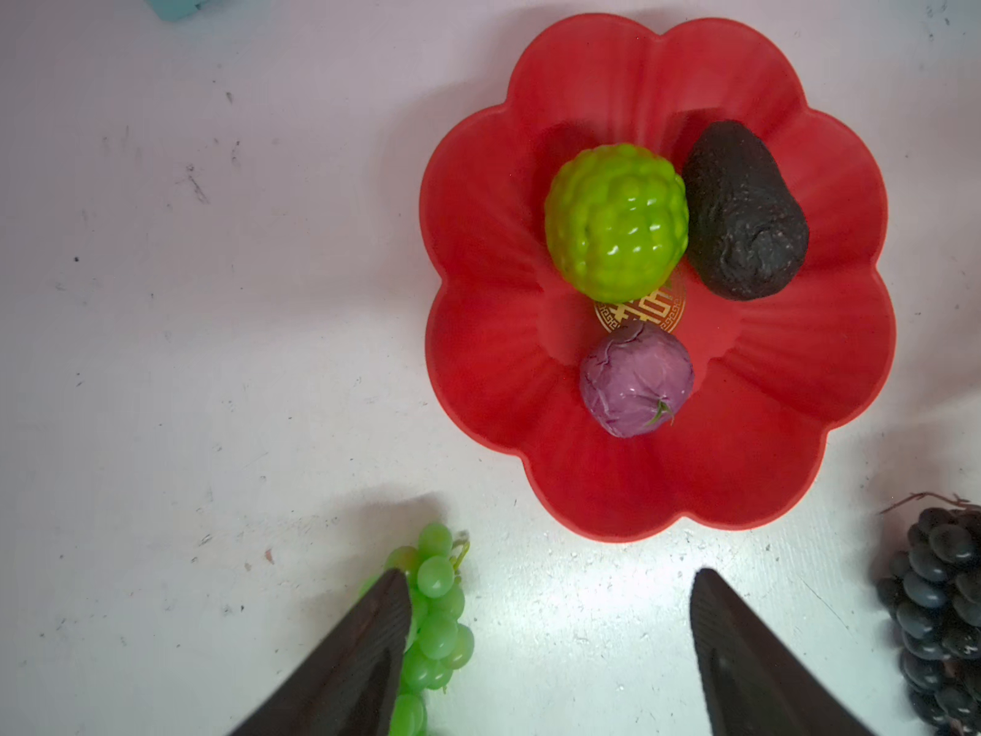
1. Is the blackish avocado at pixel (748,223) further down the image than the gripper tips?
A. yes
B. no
B
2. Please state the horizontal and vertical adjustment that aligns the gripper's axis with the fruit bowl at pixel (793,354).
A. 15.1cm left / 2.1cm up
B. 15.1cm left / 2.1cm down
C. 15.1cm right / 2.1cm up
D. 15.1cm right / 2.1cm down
D
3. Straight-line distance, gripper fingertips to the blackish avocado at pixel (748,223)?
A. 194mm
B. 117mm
A
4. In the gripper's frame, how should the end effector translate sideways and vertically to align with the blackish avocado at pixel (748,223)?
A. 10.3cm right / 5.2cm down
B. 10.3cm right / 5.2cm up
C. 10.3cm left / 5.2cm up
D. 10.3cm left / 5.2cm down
B
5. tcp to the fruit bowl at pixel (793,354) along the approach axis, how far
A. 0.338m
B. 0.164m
B
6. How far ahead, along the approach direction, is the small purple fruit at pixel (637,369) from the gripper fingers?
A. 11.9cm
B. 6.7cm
A
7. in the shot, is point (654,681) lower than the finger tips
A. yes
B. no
A
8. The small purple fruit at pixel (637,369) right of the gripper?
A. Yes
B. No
A
